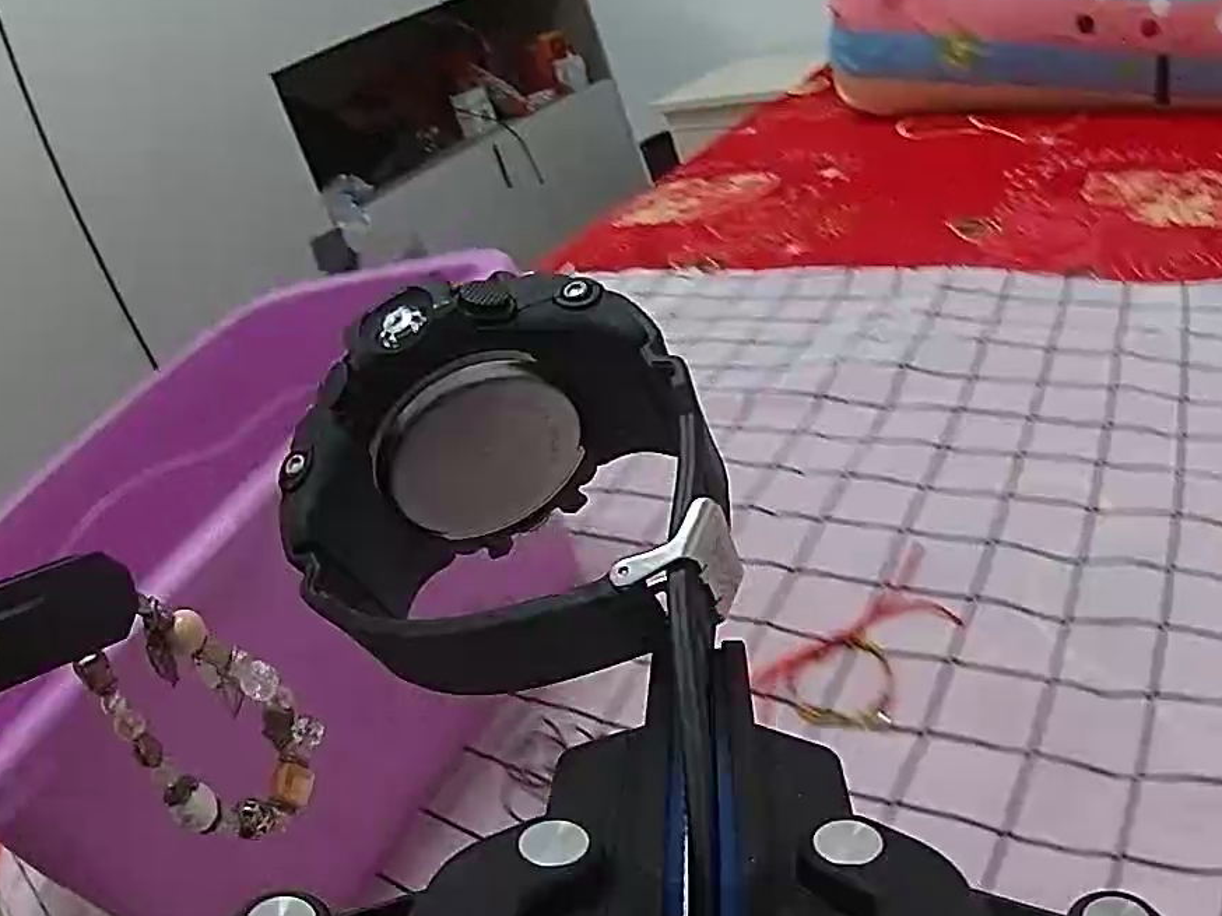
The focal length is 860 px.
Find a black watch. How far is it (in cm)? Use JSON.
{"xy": [464, 420], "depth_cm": 13.0}
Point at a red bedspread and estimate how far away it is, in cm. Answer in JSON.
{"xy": [1141, 192], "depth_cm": 74.1}
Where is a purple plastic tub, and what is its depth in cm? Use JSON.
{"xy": [169, 483], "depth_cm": 45.6}
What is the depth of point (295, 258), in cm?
164.7
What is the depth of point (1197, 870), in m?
0.26
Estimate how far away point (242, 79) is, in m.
1.45
